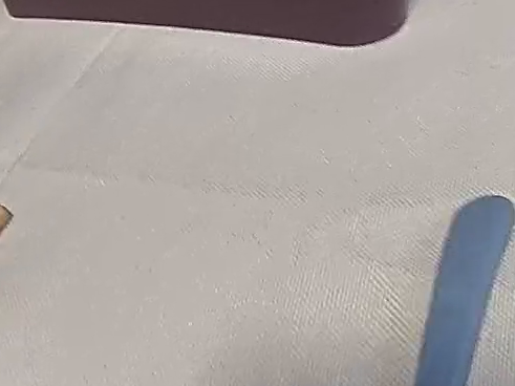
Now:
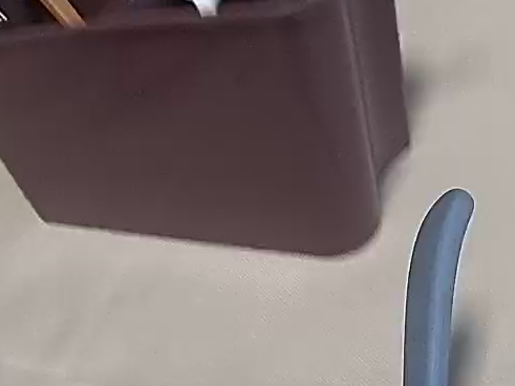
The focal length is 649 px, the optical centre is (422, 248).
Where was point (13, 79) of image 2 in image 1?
out of view
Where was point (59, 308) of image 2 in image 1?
[19, 93]
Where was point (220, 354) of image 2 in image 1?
[205, 133]
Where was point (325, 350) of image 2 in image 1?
[335, 133]
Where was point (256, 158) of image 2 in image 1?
out of view
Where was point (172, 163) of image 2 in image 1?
out of view
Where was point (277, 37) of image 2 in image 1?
out of view
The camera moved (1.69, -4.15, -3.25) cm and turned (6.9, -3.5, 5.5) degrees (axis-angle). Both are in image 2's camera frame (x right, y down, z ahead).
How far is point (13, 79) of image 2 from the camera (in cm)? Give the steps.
Same point in image 1: out of view, so can't triangulate
Depth by eye ≈ 20.1 cm
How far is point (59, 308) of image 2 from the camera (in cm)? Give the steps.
Same point in image 1: (19, 93)
Lens distortion: too large to triangulate
Depth by eye ≈ 23.2 cm
